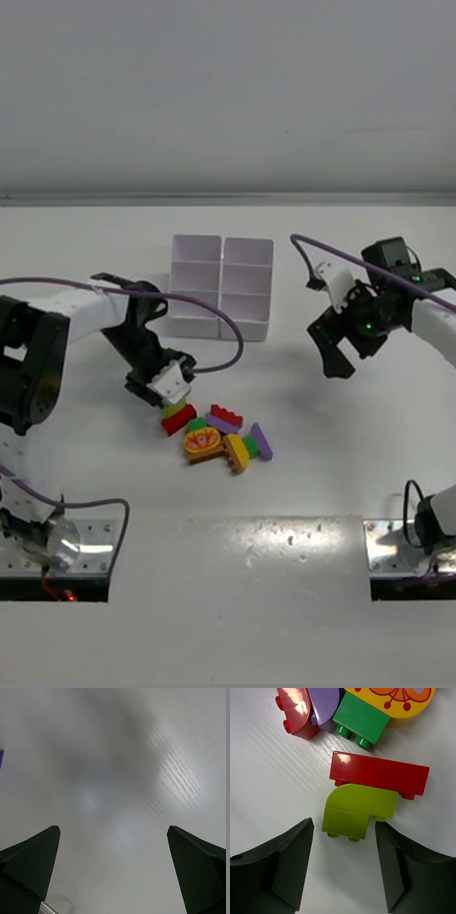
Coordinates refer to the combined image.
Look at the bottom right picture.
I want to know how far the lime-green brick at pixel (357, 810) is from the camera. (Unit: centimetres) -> 12.7 cm, roughly.
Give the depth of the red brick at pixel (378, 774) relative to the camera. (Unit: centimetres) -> About 12.1 cm from the camera.
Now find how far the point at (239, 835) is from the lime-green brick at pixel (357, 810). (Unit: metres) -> About 0.127 m.
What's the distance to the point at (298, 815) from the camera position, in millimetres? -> The camera is 170 mm from the point at (298, 815).
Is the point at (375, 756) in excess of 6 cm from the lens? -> yes
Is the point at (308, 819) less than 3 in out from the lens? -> no
